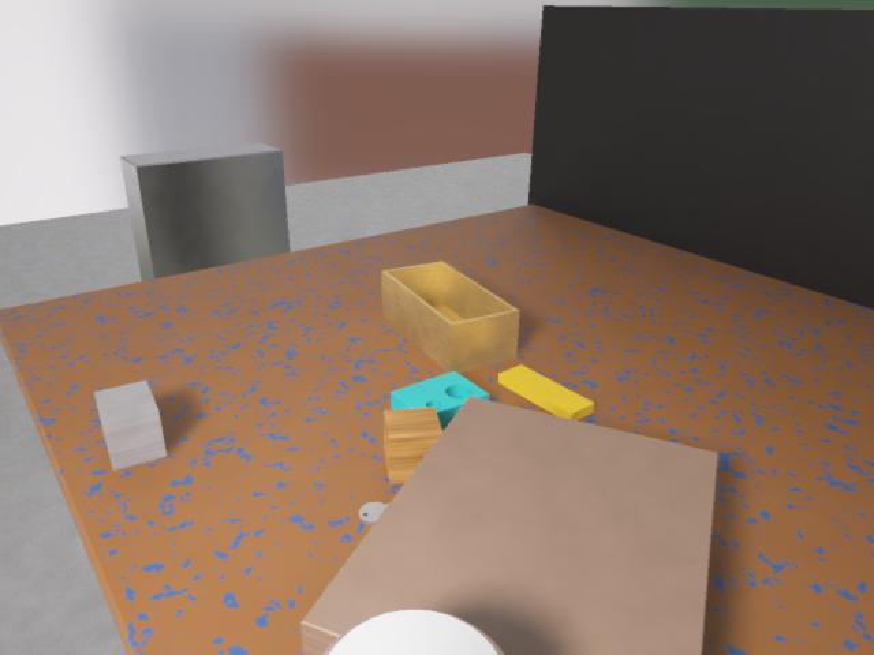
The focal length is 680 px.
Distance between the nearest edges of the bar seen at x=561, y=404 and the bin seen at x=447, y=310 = 2.7 cm
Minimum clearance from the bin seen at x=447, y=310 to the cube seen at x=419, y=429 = 12.3 cm
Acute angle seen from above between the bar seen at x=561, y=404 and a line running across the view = 51°
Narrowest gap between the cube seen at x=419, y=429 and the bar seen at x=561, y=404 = 11.6 cm
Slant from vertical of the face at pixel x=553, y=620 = 90°
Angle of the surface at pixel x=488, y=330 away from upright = 0°
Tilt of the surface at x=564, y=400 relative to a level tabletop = 1°
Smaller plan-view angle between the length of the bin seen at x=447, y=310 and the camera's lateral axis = 62°
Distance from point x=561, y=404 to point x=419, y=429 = 15.3 cm
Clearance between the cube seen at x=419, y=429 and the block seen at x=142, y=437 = 17.0 cm
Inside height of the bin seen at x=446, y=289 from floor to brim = 4.9 cm
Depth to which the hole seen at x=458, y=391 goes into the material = 1.2 cm
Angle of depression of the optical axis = 25°
